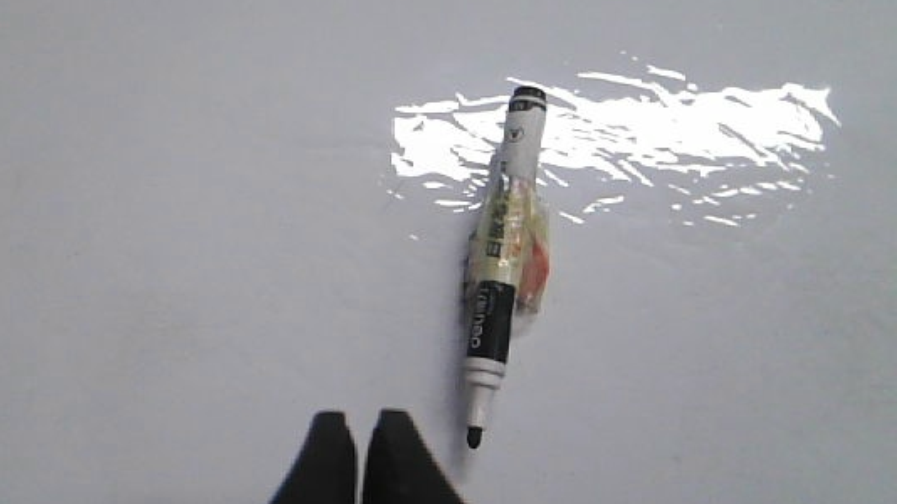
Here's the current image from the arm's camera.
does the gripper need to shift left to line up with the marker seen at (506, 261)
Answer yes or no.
No

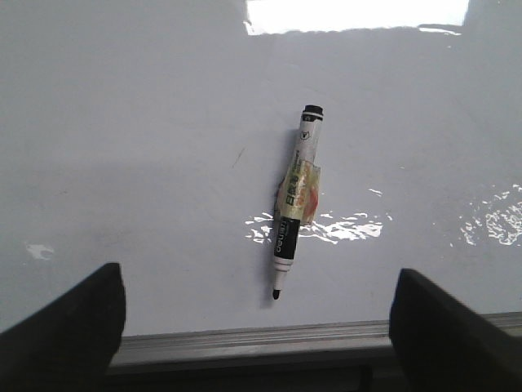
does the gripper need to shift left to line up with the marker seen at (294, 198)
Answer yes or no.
No

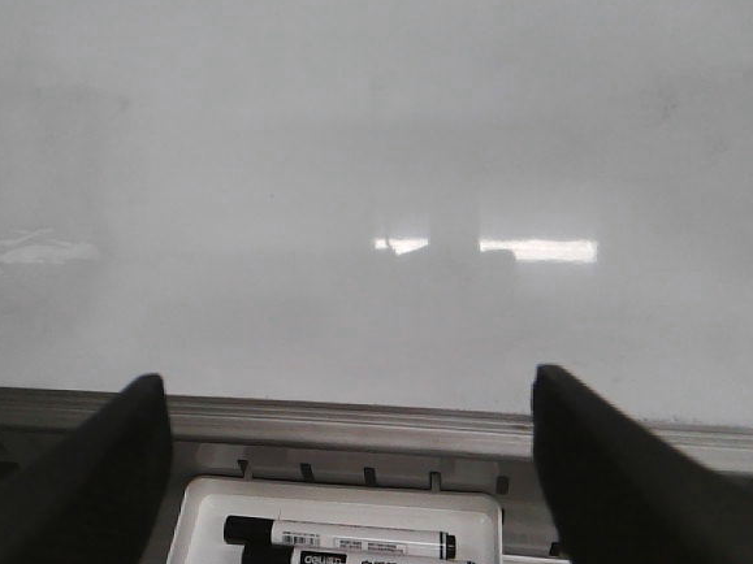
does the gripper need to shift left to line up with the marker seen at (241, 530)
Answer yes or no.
Yes

